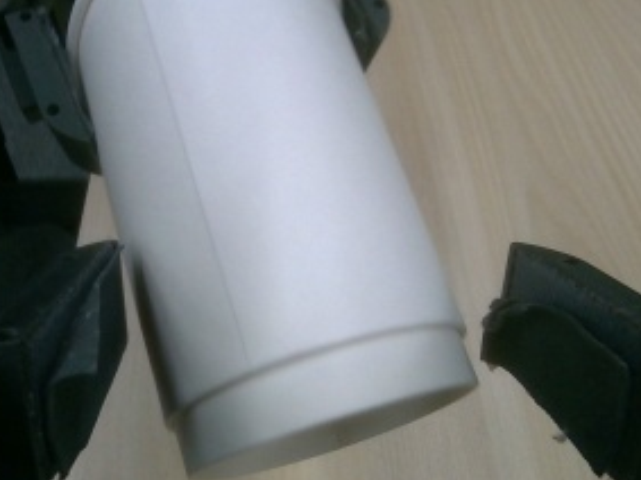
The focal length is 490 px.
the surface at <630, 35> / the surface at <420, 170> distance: 191 mm.
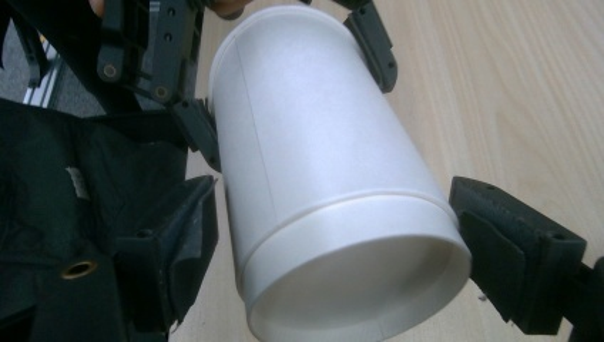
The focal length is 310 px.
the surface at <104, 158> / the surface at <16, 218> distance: 87 mm.
